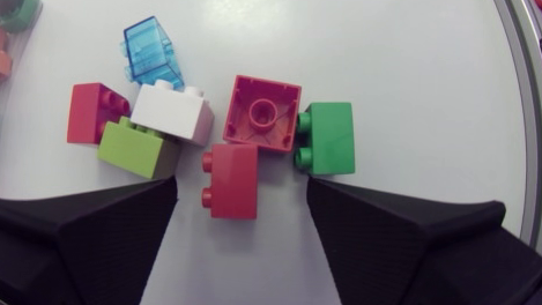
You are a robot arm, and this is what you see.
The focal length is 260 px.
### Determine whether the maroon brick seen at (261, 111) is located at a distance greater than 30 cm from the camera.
no

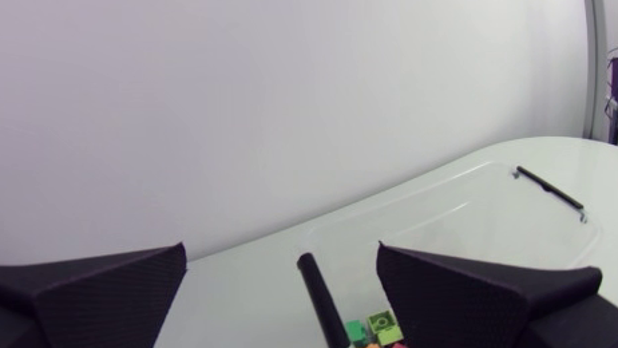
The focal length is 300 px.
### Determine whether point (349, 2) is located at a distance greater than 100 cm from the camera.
no

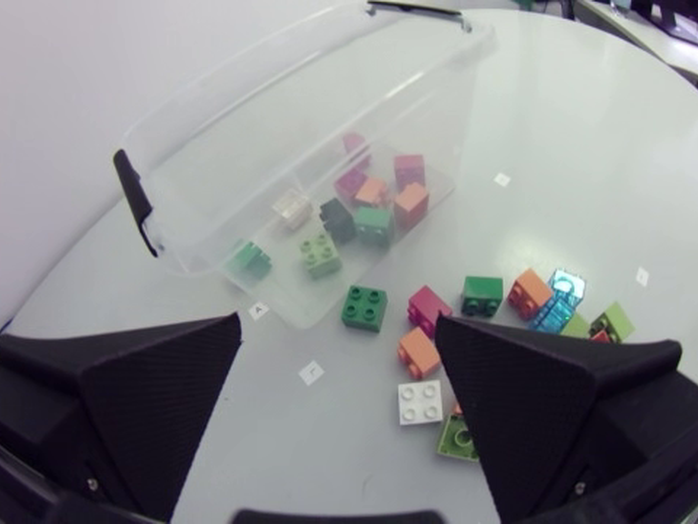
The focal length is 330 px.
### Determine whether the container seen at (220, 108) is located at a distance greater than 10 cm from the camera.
yes

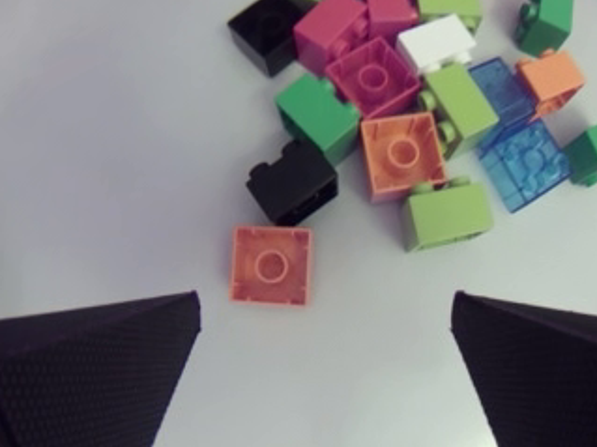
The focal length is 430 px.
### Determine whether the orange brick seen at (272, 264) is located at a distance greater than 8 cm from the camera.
yes

